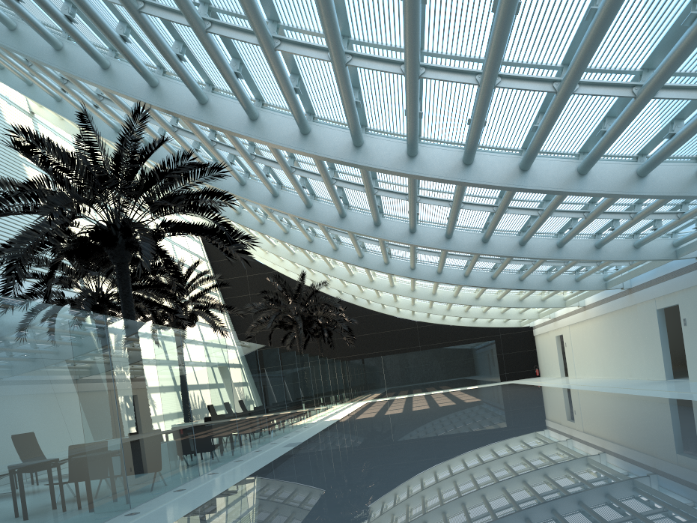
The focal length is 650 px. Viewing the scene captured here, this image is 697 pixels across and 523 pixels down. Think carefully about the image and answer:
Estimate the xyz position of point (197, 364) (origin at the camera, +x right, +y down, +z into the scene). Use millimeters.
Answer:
(-2853, 1927, 12179)

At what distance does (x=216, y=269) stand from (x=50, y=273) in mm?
30722

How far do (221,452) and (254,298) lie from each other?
30924mm

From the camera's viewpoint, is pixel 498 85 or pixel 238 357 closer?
pixel 498 85

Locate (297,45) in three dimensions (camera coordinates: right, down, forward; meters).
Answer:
(-0.65, -2.73, 9.06)

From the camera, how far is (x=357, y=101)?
10.4 metres

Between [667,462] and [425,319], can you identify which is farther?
[425,319]

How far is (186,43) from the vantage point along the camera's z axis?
10.9 meters

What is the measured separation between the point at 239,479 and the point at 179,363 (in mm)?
2317

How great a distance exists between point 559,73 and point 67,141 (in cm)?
2428

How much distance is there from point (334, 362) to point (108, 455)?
84.9 feet

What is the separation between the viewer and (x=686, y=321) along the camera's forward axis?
18.5 meters

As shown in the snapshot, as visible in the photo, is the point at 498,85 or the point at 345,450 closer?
the point at 498,85

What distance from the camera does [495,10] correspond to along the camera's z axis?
23.9 ft

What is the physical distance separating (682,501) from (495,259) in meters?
15.6

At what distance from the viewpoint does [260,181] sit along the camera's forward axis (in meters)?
19.0

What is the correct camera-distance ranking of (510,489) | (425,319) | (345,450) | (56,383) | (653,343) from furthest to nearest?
(425,319)
(653,343)
(345,450)
(56,383)
(510,489)

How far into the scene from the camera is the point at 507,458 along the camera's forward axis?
865cm

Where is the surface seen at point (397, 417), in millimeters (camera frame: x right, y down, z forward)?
(1574, 5001, 20577)

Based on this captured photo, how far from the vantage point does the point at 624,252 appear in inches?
670

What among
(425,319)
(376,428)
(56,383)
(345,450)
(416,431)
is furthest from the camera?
(425,319)

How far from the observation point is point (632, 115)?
888 centimetres

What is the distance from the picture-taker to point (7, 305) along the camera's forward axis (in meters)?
6.73
